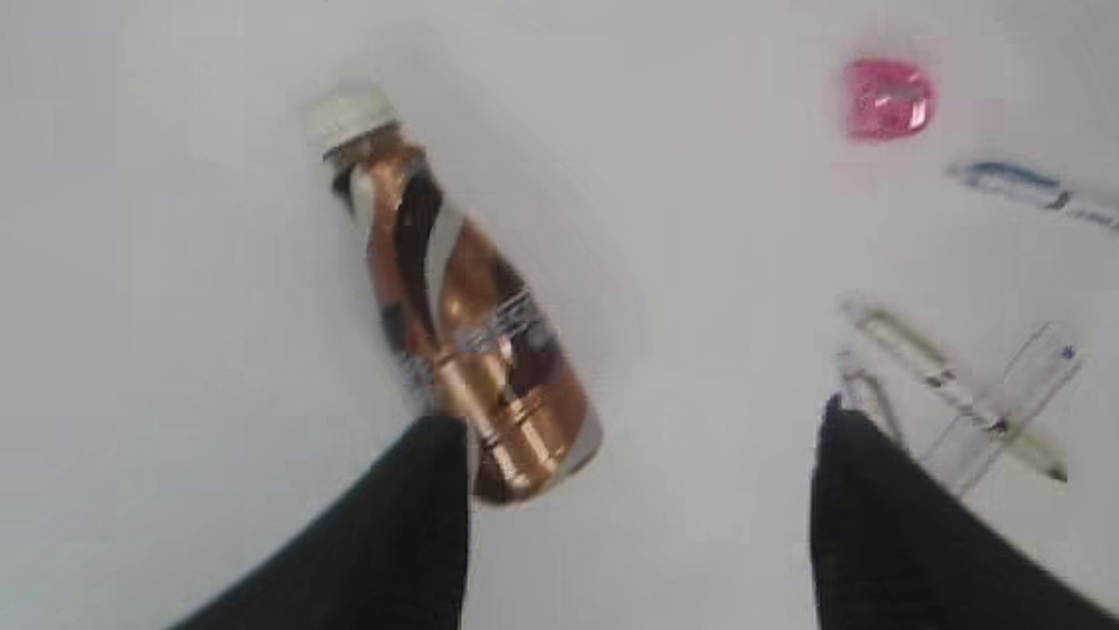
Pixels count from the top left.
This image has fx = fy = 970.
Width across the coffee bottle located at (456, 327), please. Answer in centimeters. 4.9 cm
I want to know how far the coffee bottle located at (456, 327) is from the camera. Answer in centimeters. 34.1 cm
